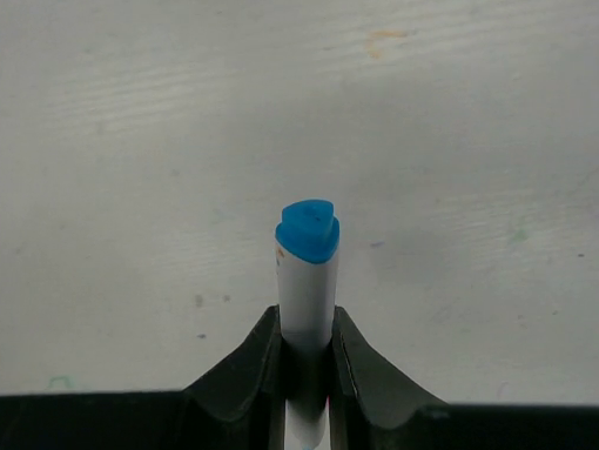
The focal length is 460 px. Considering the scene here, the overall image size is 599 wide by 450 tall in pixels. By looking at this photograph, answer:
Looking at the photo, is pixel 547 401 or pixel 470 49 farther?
pixel 547 401

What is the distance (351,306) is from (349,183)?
0.201ft

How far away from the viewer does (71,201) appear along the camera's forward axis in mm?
239

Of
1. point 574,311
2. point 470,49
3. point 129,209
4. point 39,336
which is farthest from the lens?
point 39,336

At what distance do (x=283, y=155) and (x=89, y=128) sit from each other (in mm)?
97

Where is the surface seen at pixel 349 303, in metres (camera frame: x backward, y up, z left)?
(-0.227, -0.039, -0.025)

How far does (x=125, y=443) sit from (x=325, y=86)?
18.6 centimetres

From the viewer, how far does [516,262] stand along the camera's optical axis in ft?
0.68

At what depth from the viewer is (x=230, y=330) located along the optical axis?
0.24 m

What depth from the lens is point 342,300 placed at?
22.7cm

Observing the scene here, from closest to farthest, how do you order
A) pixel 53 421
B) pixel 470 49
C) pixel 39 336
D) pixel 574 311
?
pixel 53 421 → pixel 470 49 → pixel 574 311 → pixel 39 336

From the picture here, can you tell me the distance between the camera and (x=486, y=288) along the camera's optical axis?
213 mm

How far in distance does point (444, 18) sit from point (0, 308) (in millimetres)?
279

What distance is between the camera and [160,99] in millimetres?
216

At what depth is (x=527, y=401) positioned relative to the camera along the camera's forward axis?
0.23 m

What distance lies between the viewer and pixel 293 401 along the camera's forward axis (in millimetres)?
125

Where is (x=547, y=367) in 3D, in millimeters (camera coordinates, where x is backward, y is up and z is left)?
(-218, -69, -121)

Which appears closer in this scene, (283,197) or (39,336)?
(283,197)

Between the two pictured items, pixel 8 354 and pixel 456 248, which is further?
pixel 8 354

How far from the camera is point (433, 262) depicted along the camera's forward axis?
0.701 ft

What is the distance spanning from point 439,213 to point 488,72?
6.2cm

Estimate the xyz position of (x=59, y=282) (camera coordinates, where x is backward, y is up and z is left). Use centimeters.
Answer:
(-25.5, -3.2, 13.2)

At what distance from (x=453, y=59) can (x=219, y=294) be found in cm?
15.6
